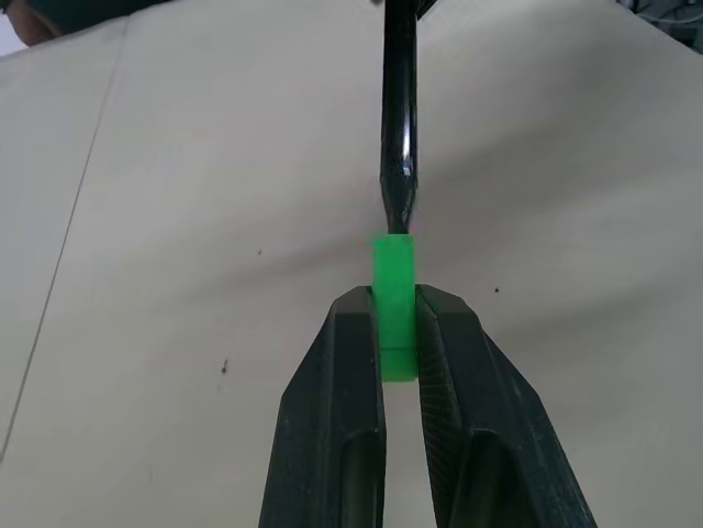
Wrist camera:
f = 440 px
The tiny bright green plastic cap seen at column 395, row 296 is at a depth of ninety-four millimetres.
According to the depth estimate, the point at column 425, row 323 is eighty-two millimetres from the camera.
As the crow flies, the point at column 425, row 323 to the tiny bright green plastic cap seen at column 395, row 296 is thirteen millimetres.
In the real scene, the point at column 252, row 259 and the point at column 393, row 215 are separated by one hundred thirty millimetres, point to point.
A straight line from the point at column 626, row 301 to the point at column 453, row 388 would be one hundred thirty-two millimetres long.
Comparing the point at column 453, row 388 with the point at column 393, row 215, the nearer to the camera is the point at column 453, row 388.
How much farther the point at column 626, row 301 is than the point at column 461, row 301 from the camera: seventy-seven millimetres.
